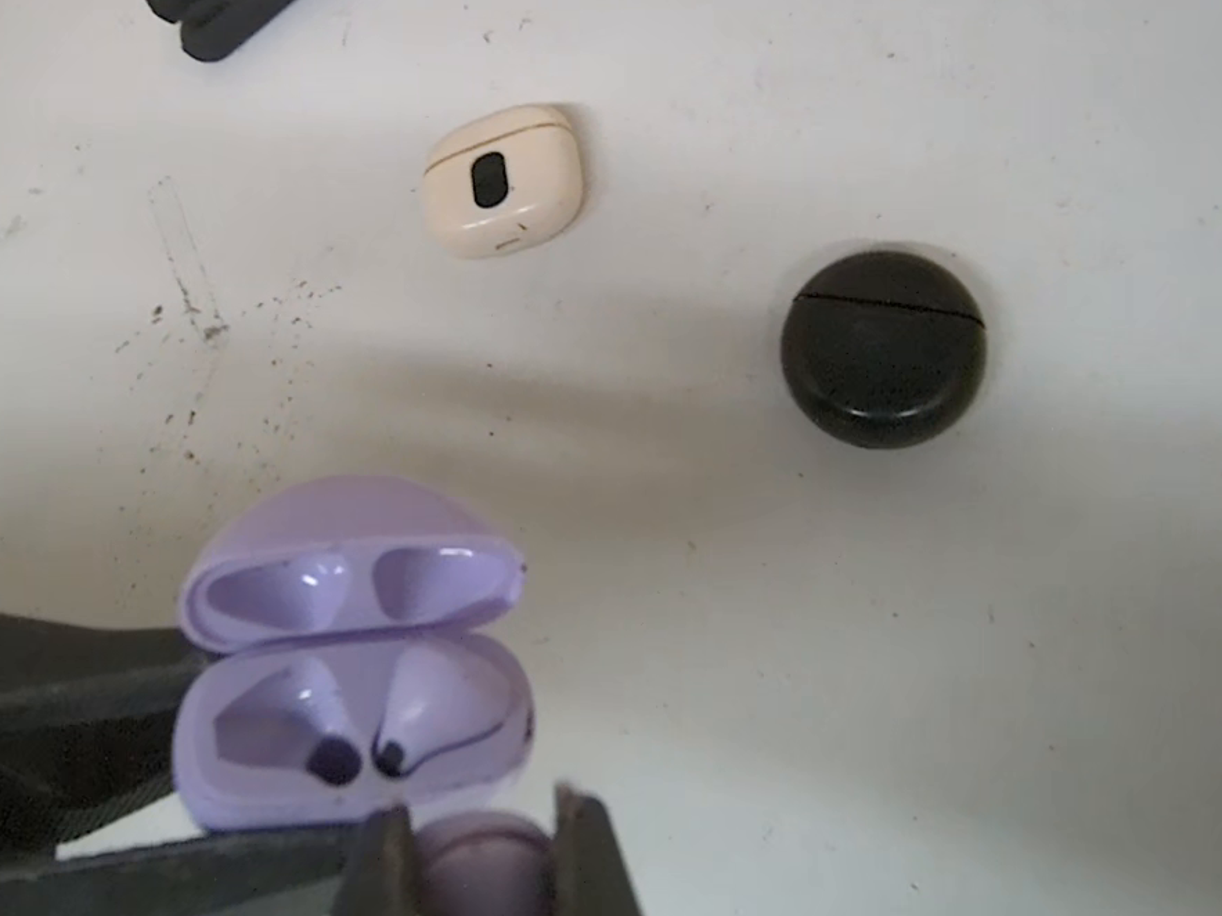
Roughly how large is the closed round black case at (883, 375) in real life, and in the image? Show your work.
Actual span: about 4.9 cm
Edges: (883, 248), (883, 449)
Apparent span = 449 - 248 = 201 px
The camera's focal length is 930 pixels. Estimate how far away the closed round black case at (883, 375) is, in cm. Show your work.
Depth = focal length * actual span / apparent span = 930 * 4.9 / 201 = 22.7 cm
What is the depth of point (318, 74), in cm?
38.4
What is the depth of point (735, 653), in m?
0.24
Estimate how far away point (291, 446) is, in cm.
32.1
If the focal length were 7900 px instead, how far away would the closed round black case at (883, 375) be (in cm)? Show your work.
Depth = focal length * actual span / apparent span = 7900 * 4.9 / 201 = 192.6 cm
